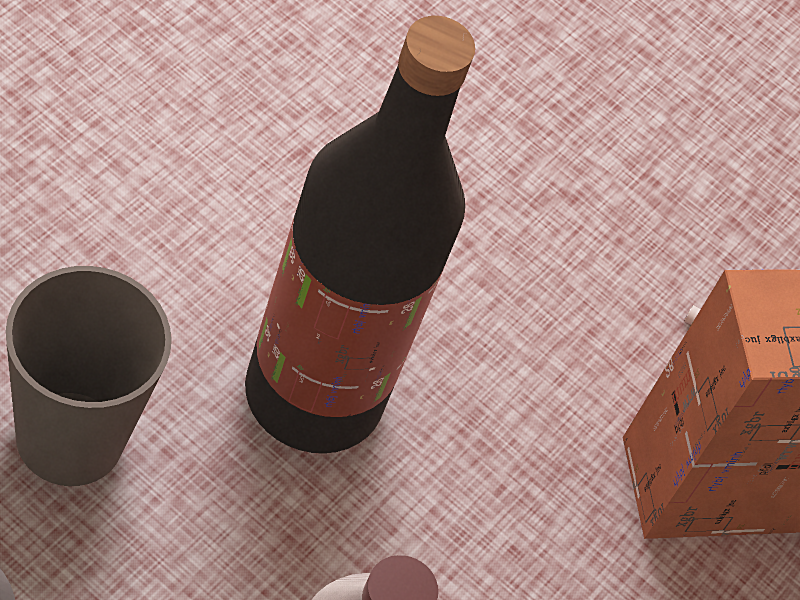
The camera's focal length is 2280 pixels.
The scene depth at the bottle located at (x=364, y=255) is 104.2 cm.
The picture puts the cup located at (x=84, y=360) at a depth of 116.1 cm.
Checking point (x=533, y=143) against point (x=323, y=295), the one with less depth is point (x=323, y=295).
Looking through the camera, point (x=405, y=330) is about 111.0 cm away.
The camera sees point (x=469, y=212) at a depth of 130.1 cm.
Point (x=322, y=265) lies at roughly 106.4 cm from the camera.
